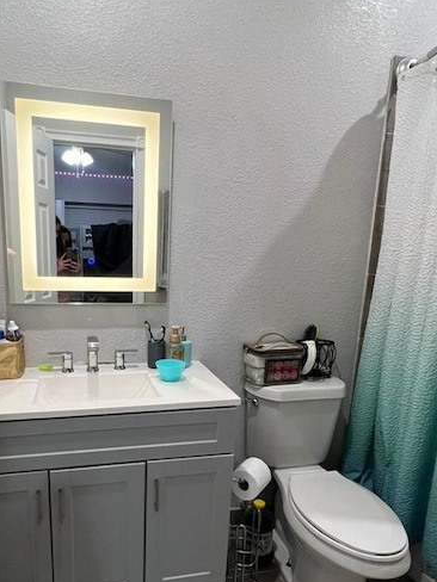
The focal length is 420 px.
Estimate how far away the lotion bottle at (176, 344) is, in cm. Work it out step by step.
Edges: (175, 325), (175, 359)
True size ≈ 14.2 cm
Size in the image = 359 − 325 = 34 px
Depth = focal length × true size ÷ size in the image = 420 × 14.2 ÷ 34 = 175.4 cm
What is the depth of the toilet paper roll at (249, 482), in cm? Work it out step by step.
Edges: (251, 457), (251, 502)
True size ≈ 16.9 cm
Size in the image = 502 − 457 = 45 px
Depth = focal length × true size ÷ size in the image = 420 × 16.9 ÷ 45 = 157.7 cm
